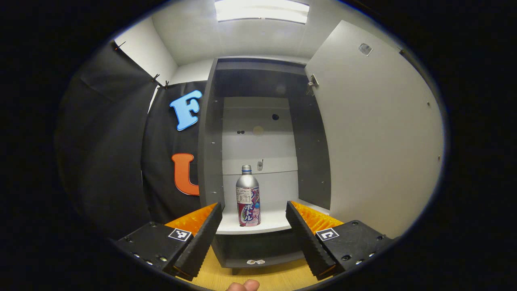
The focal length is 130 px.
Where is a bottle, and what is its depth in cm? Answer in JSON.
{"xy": [248, 198], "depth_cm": 29.8}
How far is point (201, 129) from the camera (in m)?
0.283
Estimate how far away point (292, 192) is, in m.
0.543
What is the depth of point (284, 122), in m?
0.625
